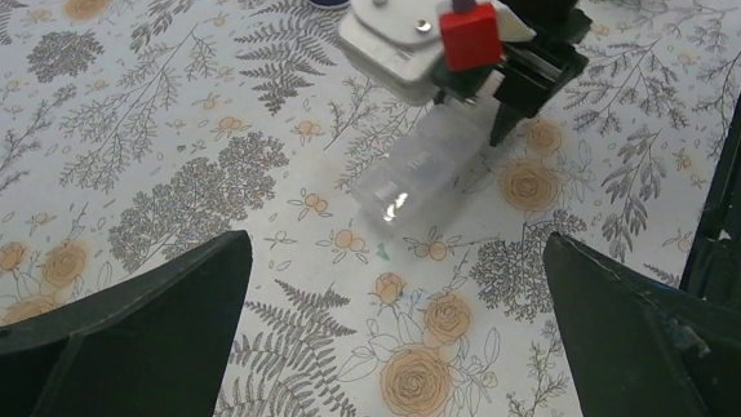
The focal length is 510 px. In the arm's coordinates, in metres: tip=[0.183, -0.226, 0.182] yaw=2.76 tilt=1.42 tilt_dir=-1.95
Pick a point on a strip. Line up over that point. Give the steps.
Strip: at (413, 173)
Spot straight below the gripper: (406, 363)
Offset right in the picture: about 0.004 m
Offset up in the picture: about 0.110 m
Picture right, in the arm's axes = (cos(yaw), sin(yaw)) = (cos(2.76), sin(2.76)) = (-0.928, 0.372)
Picture up, in the arm's axes = (-sin(yaw), cos(yaw)) = (-0.372, -0.928)
Move = offset right * picture right + offset up * picture up = 0.004 * (-0.928, 0.372) + 0.110 * (-0.372, -0.928) = (-0.045, -0.101) m
New position = tip + move = (0.183, -0.226) + (-0.045, -0.101) = (0.138, -0.327) m
Distance to move = sqrt((-0.045)^2 + (-0.101)^2) = 0.111 m
Lined up already (within 0.02 m)? 0.111 >= 0.02, so no
